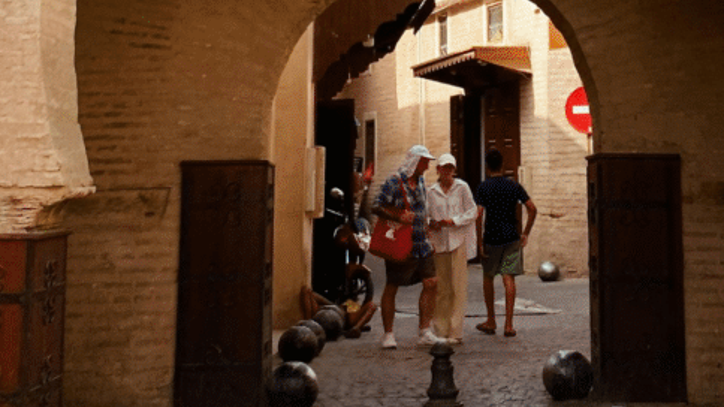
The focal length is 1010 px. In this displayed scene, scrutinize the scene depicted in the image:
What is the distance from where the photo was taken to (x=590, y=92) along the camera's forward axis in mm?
7539

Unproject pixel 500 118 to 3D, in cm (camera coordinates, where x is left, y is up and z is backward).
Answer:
(-276, 169, -1997)

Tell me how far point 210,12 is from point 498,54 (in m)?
12.1

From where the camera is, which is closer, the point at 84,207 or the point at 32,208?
the point at 32,208

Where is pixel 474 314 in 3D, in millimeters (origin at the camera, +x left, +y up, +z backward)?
(-1430, -1408, -12678)

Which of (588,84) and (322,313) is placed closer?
(588,84)

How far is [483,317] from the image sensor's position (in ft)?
40.7

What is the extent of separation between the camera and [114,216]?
737 centimetres

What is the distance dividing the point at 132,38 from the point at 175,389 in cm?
251

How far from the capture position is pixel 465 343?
1025cm

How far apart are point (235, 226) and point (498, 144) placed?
13.1 metres

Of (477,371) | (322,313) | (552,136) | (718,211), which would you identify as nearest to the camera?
(718,211)

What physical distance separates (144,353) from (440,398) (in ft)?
6.96

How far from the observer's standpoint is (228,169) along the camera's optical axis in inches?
290

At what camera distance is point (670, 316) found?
23.6 feet

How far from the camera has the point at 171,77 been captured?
7.40 meters

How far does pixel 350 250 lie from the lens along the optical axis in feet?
42.4

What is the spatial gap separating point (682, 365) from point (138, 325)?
3915 mm

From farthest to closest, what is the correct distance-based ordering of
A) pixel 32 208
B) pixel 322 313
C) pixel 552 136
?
1. pixel 552 136
2. pixel 322 313
3. pixel 32 208

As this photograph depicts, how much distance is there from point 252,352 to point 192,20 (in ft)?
7.93

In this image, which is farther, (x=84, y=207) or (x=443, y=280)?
(x=443, y=280)

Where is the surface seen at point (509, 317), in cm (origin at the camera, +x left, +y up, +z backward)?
(-156, -121, -1057)

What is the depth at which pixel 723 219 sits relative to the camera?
279 inches
